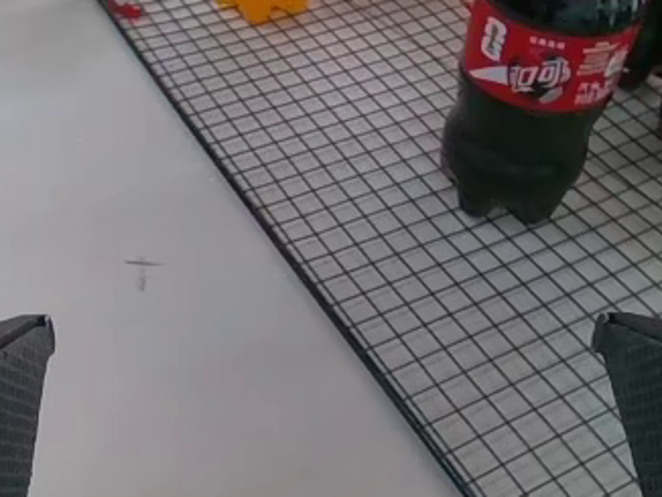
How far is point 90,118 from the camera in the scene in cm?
39.3

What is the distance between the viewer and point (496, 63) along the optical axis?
1.041ft

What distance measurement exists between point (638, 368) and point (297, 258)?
246mm

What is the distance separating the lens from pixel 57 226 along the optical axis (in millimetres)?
340

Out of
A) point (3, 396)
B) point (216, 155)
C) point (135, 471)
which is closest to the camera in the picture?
point (3, 396)

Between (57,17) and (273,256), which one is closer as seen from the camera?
(273,256)

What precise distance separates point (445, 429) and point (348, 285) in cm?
7.4

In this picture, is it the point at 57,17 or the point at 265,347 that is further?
the point at 57,17

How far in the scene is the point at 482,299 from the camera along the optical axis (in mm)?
330

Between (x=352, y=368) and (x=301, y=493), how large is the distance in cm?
5.5

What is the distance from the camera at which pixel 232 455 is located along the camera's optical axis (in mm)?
272

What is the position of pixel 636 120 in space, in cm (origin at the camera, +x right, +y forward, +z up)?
(15.5, 42.3, 6.5)

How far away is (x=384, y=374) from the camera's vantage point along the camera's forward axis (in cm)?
30.0

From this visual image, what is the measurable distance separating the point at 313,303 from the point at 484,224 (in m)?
0.092

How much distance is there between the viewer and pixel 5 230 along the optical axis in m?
0.336

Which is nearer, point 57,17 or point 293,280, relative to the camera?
point 293,280

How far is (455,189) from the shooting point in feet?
1.241

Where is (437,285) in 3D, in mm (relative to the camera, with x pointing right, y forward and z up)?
(43, 334, -15)

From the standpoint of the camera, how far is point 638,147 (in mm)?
408

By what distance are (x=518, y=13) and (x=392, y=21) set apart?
18.5cm

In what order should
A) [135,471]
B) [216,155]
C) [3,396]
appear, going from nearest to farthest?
[3,396] < [135,471] < [216,155]

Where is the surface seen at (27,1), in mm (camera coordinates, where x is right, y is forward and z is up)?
(-180, 465, 147)

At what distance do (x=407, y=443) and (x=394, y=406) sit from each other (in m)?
0.015
